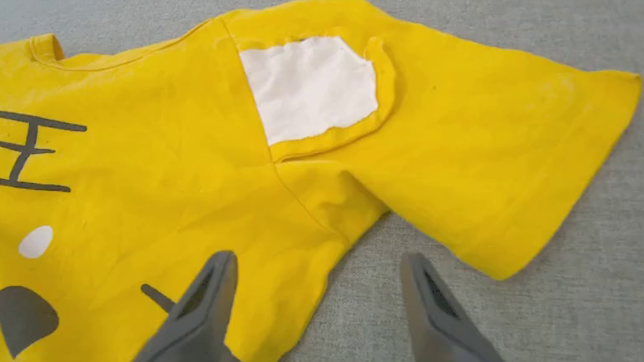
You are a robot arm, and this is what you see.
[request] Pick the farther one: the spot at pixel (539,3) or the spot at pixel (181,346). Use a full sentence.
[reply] Of the two, the spot at pixel (539,3) and the spot at pixel (181,346), the farther is the spot at pixel (539,3).
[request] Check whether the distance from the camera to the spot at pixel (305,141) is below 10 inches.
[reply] Yes
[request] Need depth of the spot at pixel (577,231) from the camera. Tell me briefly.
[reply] The depth of the spot at pixel (577,231) is 6.0 inches.
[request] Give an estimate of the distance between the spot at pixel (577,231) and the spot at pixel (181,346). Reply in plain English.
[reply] Straight-line distance, the spot at pixel (577,231) to the spot at pixel (181,346): 5.7 inches.
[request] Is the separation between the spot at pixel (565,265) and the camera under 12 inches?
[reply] Yes
